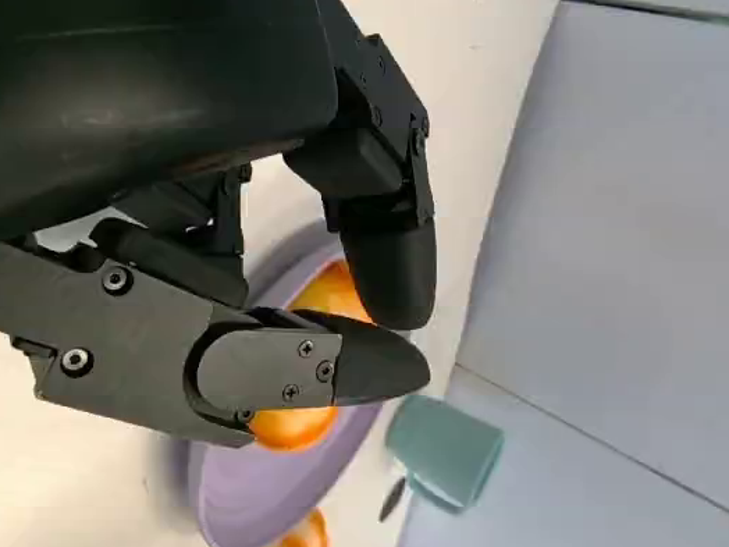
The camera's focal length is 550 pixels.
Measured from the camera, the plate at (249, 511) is 13.0in away.
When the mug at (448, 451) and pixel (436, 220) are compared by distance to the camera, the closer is pixel (436, 220).
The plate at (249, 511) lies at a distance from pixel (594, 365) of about 14.7in.
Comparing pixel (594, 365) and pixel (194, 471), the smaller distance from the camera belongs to pixel (194, 471).
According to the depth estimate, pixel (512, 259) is 22.5in from the camera.
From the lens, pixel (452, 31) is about 13.0in away.
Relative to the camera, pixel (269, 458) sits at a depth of 13.4in.
